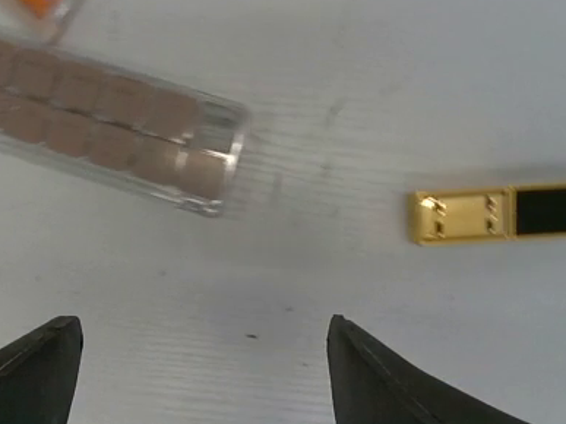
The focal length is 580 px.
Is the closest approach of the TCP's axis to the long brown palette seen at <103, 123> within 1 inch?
No
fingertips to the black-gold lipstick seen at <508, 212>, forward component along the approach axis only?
Along the tool axis, the black-gold lipstick seen at <508, 212> sits beyond the tool tip by 3.3 inches.
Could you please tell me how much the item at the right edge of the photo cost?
Sorry, the photo can't show that.
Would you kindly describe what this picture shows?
A pale, slightly marked surface holds a clear case with two rows of brownish pieces at the left, a gold and black item at the right and a bit of something orange in the top left corner, with two dark gripper fingers at the bottom edge.
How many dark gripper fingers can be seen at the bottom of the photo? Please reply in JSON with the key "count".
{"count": 2}
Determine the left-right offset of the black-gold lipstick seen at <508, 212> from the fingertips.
Compared with the fingertips, the black-gold lipstick seen at <508, 212> sits off to the side by 4.7 inches to the right.
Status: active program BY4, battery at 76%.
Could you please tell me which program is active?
The active program is BY4.
